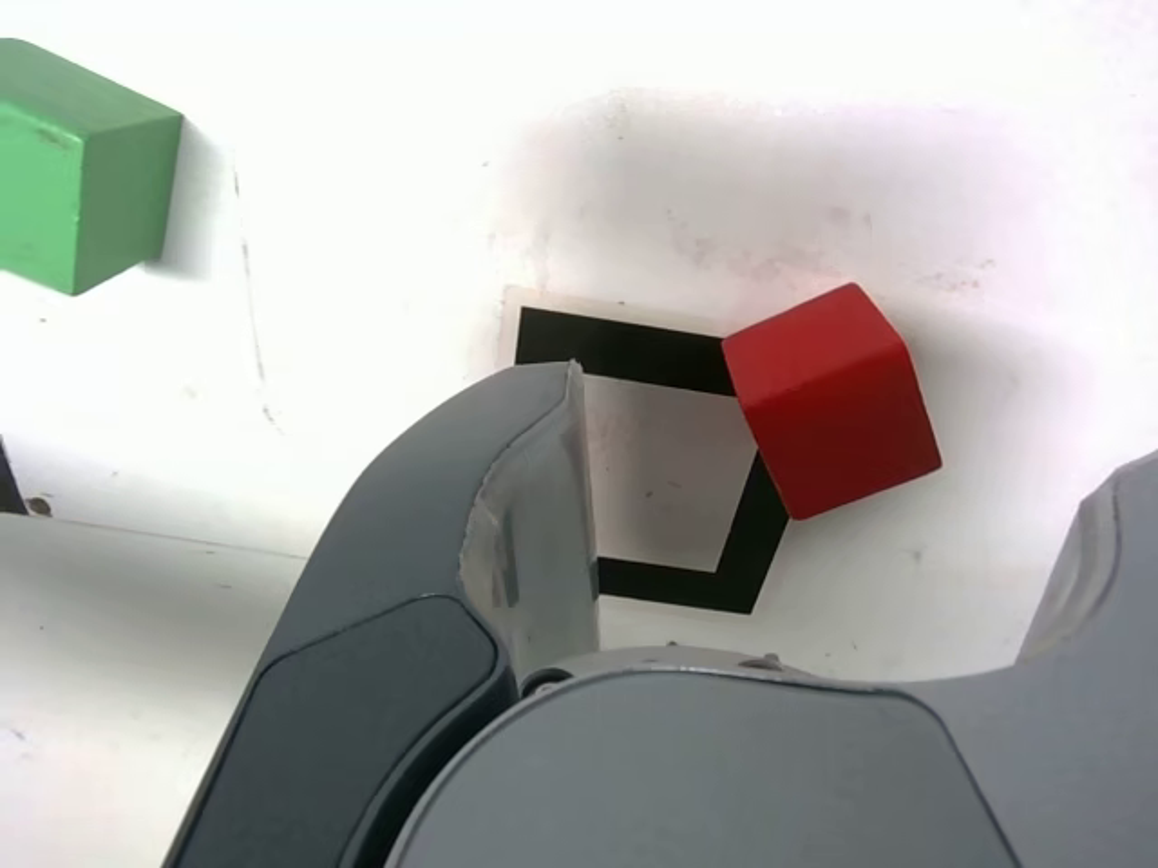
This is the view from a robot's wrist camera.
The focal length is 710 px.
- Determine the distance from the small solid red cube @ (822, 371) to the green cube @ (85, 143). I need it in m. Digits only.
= 0.171
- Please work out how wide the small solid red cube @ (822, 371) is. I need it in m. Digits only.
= 0.039
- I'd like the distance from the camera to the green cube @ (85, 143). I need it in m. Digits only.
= 0.149
